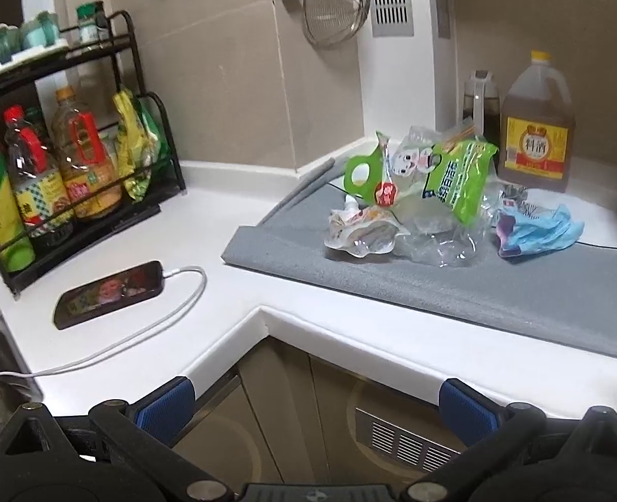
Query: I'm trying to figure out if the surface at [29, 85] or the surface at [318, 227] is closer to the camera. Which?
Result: surface at [318, 227]
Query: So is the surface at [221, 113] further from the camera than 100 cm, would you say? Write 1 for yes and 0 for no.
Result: 0
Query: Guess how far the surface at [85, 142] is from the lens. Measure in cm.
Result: 54.7
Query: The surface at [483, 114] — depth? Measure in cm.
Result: 56.6
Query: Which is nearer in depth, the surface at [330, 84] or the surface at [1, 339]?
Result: surface at [1, 339]
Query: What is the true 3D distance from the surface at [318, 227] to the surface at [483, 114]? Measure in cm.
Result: 36.2
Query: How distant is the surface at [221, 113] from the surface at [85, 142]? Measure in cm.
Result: 24.4
